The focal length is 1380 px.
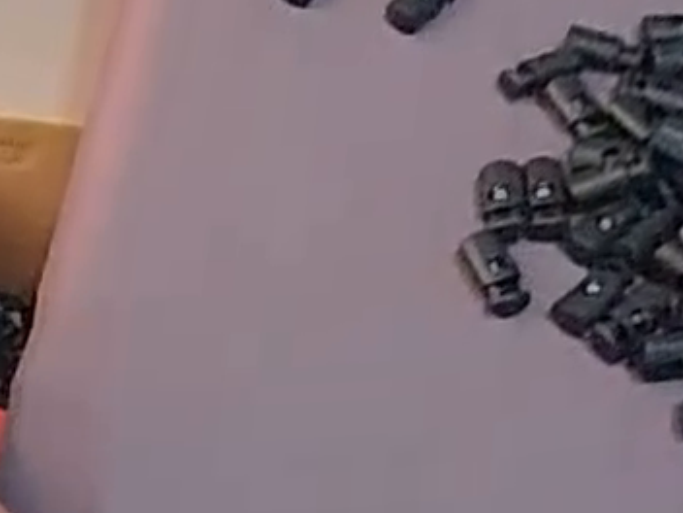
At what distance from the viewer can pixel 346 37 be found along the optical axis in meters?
0.395

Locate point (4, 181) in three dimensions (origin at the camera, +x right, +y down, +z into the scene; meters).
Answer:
(-0.214, -0.048, 0.871)

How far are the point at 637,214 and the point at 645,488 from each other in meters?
0.118

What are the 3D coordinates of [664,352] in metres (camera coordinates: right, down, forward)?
(0.074, 0.022, 0.323)

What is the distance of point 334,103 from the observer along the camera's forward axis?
39.9 cm

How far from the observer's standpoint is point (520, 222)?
0.345 meters

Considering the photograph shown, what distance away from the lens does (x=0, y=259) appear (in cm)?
93.3

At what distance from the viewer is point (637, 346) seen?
324 millimetres

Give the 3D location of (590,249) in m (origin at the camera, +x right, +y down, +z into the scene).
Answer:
(0.060, -0.001, 0.346)

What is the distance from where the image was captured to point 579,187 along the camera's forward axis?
350mm

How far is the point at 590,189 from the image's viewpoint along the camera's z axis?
0.350 metres

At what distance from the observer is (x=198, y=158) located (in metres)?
0.388

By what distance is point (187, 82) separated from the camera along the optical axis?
387mm
